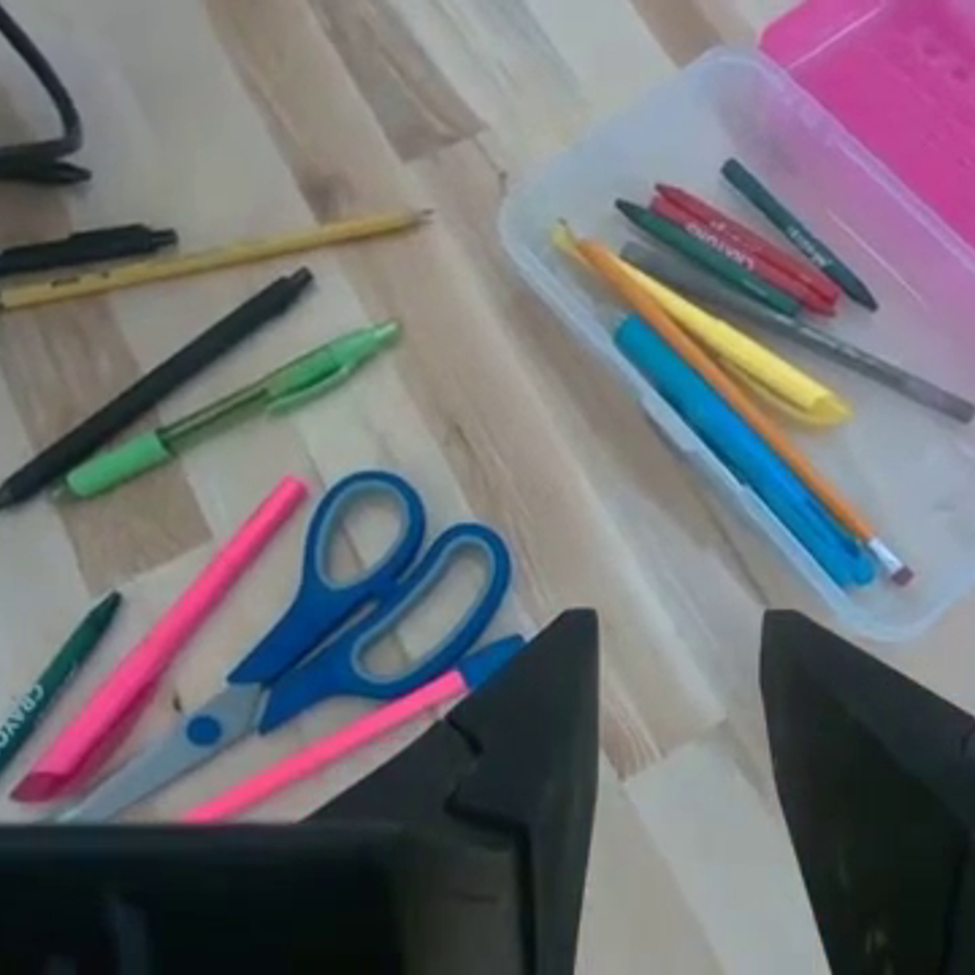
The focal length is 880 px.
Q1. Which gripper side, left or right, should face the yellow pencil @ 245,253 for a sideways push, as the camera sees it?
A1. Left.

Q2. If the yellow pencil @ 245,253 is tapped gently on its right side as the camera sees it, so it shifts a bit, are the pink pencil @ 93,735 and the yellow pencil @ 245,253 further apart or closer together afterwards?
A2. Closer together.

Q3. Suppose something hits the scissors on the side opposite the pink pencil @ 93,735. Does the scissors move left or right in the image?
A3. Left.

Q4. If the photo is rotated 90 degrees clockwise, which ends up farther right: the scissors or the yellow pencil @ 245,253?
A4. The yellow pencil.

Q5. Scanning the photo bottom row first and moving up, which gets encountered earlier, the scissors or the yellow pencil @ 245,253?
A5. The scissors.

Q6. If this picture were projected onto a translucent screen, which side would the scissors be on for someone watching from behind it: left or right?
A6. Right.

